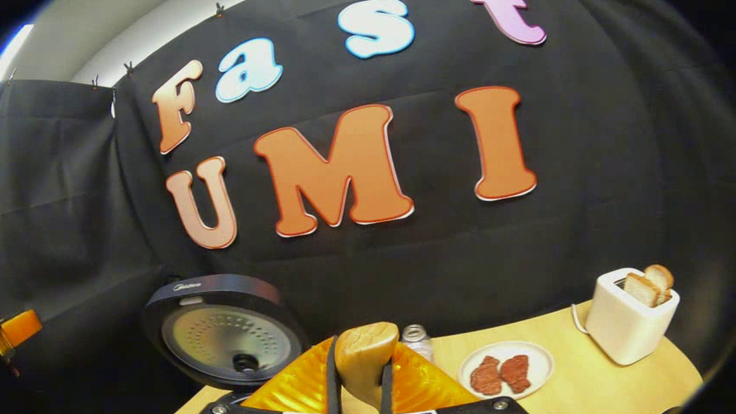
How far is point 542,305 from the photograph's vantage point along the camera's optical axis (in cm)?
62.8

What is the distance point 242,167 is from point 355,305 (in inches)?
21.89

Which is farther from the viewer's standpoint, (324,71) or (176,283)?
(324,71)

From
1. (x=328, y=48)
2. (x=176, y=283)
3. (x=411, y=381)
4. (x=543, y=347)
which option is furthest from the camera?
(x=328, y=48)

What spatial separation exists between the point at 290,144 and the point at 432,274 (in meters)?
0.53

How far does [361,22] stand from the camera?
599 millimetres

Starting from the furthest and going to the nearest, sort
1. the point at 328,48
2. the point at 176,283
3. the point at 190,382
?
1. the point at 190,382
2. the point at 328,48
3. the point at 176,283

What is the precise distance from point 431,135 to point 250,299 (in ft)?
1.80

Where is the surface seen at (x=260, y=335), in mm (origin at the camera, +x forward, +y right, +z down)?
(346, -159, 216)

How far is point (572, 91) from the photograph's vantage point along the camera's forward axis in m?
0.53

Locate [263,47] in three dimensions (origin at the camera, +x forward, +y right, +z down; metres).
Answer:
(0.656, -0.306, -0.551)

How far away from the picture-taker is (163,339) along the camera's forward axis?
10.80 inches

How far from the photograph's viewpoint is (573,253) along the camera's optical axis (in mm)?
593

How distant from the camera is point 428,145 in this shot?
2.069 feet

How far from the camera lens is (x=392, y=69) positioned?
2.010 feet

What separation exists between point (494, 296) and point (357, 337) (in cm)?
67.9

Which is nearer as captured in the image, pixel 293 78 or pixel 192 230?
pixel 293 78

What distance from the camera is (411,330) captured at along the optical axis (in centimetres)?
50.7

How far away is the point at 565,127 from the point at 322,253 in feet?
2.52

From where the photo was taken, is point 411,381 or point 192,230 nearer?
point 411,381

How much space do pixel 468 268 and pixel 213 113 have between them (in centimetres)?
90.8

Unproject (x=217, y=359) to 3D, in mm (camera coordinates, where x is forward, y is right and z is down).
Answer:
(334, -244, 282)

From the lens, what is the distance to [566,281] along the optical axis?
605 millimetres
